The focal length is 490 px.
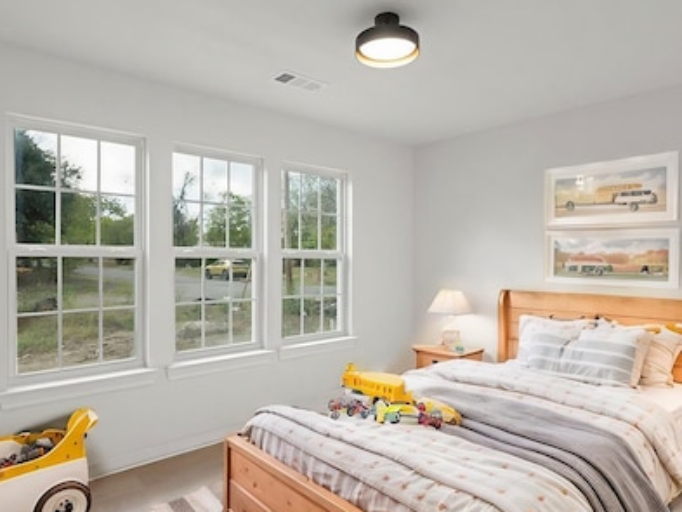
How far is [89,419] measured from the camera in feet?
9.14

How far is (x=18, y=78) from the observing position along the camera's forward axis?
286cm

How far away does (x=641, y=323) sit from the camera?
342cm

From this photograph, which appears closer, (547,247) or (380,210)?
(547,247)

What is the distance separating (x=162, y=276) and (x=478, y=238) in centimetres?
272

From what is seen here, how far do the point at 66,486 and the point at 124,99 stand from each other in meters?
2.32

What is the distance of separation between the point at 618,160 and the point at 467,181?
131 centimetres

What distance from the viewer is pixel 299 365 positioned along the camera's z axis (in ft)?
13.8

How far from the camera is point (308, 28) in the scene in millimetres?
2586

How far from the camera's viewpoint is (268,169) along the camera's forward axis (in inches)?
158

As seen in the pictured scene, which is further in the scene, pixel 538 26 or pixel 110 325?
pixel 110 325

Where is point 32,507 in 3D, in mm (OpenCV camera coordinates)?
(-1534, 1252, 2474)

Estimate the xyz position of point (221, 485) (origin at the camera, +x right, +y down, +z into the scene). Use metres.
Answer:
(-0.73, 1.41, 3.03)

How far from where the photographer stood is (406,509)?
1.76 metres

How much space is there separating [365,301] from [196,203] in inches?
72.9

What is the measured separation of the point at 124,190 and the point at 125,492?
1.91 meters

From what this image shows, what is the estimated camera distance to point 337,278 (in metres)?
4.62

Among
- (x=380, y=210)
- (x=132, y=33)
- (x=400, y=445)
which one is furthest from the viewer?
(x=380, y=210)

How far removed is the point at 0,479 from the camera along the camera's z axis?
7.82ft

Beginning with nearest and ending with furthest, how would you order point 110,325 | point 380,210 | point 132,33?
point 132,33, point 110,325, point 380,210

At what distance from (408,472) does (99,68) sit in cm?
298

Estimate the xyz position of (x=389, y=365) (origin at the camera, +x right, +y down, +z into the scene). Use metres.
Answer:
(0.49, 1.10, 4.93)

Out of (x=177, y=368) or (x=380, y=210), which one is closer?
(x=177, y=368)
